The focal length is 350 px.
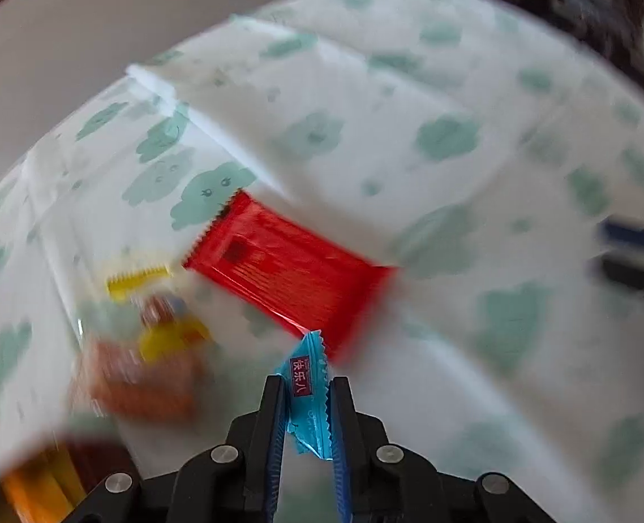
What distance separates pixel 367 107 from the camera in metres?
0.27

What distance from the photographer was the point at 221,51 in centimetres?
34.3

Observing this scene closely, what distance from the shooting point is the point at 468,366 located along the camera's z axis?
0.17 m

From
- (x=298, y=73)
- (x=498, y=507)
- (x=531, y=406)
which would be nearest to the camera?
(x=498, y=507)

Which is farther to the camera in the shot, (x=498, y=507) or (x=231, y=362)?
(x=231, y=362)

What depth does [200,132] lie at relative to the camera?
265 mm

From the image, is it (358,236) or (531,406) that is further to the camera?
(358,236)

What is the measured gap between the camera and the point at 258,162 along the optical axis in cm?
23.5

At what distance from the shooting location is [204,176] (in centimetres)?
24.2

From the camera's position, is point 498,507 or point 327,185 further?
point 327,185

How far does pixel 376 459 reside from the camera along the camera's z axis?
0.07 metres

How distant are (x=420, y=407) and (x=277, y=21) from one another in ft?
1.49

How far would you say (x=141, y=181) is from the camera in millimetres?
249

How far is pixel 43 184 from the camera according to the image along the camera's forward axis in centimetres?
26.5

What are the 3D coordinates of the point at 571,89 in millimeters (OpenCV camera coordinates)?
(297, -216, 300)

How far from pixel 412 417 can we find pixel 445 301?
0.07 metres

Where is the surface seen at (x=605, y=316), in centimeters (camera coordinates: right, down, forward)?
(19.4, 3.1, 17.7)

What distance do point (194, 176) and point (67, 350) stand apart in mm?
156

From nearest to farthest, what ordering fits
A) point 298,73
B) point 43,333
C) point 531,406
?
point 531,406 < point 43,333 < point 298,73

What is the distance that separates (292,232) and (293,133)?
10.3cm

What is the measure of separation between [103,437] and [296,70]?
338 mm

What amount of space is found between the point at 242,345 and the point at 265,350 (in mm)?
13

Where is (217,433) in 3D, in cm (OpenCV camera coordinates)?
(-5.5, 8.9, 16.0)
